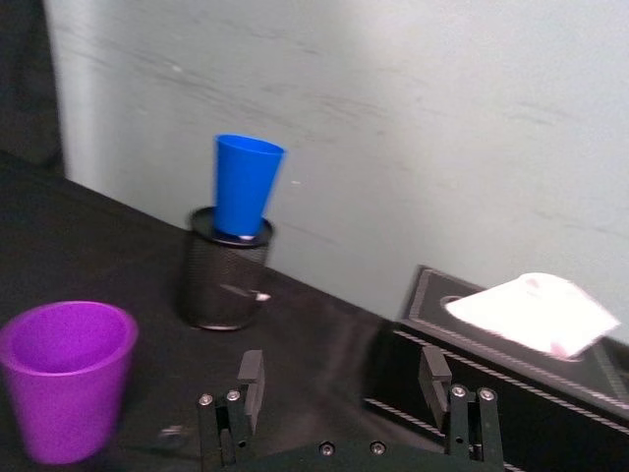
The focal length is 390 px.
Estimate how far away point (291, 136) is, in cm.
74.1
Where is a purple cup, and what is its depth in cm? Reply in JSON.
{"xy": [64, 349], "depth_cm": 24.3}
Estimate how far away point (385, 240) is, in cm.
72.5
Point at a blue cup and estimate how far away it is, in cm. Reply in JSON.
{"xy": [248, 161], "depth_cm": 32.2}
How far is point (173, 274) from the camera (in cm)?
44.3
